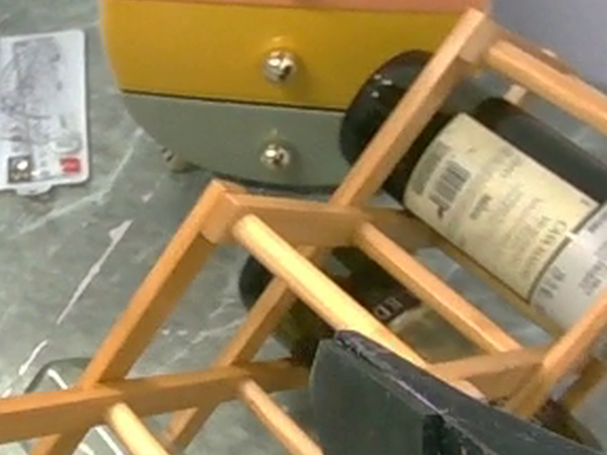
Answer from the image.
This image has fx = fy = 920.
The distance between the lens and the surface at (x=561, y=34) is 0.749 meters.
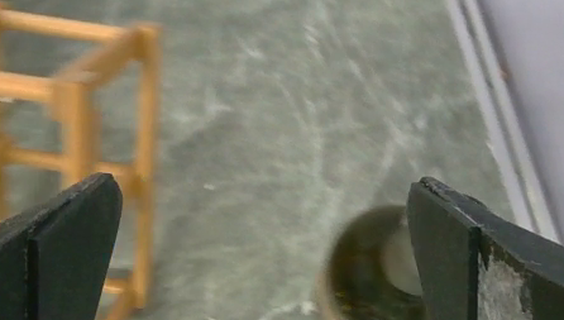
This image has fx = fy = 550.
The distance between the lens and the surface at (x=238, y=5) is 0.556 meters.
